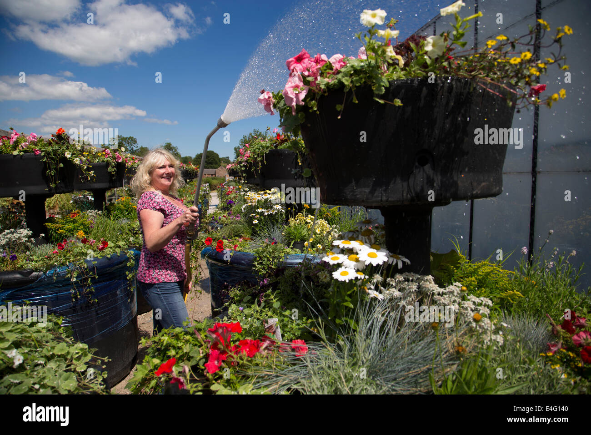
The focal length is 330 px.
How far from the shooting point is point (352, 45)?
1523mm

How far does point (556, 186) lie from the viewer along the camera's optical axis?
8.61ft

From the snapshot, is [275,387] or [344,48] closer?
[275,387]

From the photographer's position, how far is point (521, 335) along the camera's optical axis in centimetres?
137

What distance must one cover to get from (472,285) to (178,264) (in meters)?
1.89

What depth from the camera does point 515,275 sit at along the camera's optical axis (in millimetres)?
2172

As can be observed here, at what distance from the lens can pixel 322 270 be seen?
173 centimetres

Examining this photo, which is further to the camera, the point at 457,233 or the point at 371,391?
the point at 457,233

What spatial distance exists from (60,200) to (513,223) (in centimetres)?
1200

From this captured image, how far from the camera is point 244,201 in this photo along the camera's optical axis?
5227mm

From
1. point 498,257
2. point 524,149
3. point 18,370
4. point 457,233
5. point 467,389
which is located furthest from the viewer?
point 457,233

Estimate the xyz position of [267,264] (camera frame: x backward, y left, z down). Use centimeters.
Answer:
(-252, 21, 36)

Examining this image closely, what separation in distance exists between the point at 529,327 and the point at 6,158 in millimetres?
3886

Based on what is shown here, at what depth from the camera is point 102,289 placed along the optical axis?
8.34ft

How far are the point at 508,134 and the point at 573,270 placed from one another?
1871 mm

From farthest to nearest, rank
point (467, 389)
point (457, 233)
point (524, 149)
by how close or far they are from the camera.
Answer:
point (457, 233), point (524, 149), point (467, 389)

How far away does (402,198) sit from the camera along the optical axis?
118 centimetres

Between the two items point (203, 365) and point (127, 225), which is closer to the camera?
point (203, 365)

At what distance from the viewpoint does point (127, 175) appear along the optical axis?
748cm

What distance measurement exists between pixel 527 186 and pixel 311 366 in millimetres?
2693

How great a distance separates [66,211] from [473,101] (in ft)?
25.9

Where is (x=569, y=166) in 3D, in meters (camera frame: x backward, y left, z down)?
(-2.53, -2.12, -0.39)

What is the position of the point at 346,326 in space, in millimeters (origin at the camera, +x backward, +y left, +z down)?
(-1427, -222, 474)
